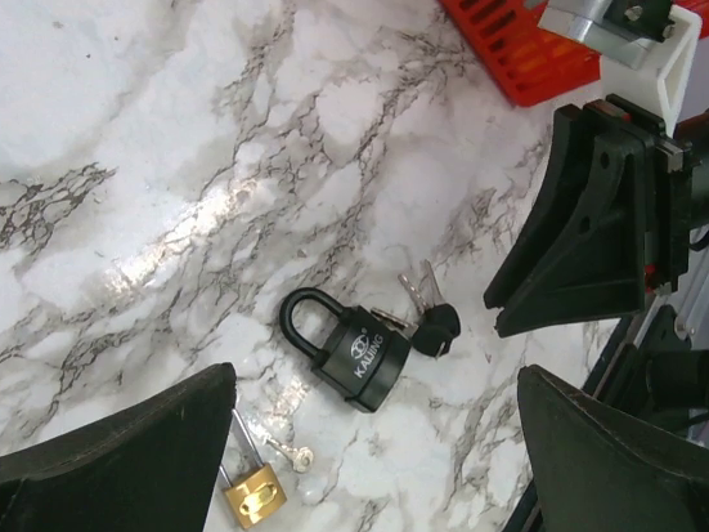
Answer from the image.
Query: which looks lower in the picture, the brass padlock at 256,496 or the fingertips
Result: In the picture, the brass padlock at 256,496 appears lower than the fingertips.
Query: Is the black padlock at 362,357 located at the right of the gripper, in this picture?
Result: Nope
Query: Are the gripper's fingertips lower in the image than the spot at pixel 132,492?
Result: Nope.
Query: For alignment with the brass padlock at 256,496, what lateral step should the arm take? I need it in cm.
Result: I'd say 7.4 centimetres to the left.
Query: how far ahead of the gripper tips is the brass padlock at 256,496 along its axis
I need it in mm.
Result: 23 millimetres along the approach axis.
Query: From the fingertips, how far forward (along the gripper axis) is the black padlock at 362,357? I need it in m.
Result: I'd say 0.104 metres.
